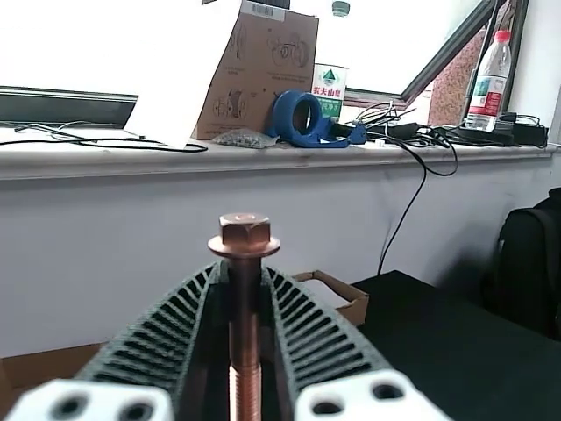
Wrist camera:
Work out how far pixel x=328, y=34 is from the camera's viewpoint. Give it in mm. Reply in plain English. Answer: It's 895 millimeters away.
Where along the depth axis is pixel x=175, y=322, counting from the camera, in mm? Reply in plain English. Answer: Roughly 102 millimeters from the viewpoint.
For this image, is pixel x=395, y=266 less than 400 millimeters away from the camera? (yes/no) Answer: no
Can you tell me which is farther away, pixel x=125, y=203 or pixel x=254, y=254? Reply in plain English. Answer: Pixel x=125, y=203 is more distant.
